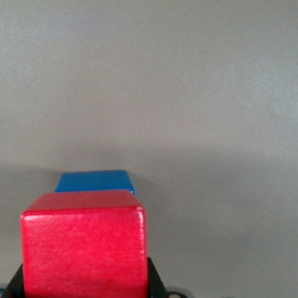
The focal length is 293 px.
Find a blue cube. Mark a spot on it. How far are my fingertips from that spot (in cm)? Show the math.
Where the fingertips would meet: at (91, 272), depth ≈ 16.4 cm
Blue cube: at (95, 181), depth ≈ 19.5 cm
Forward = object depth − fingertip depth = 19.5 − 16.4 = 3.1 cm
Right of the fingertips ≈ 0.0 cm
Down from the fingertips ≈ -4.9 cm
Straight-line distance = √(forward² + right² + down²) = √(3.1² + 0.0² + (-4.9)²) = 5.8 cm
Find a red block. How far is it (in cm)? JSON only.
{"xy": [83, 259], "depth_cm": 11.7}
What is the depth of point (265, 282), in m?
0.253
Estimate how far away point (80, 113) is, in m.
0.212
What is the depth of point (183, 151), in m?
0.223
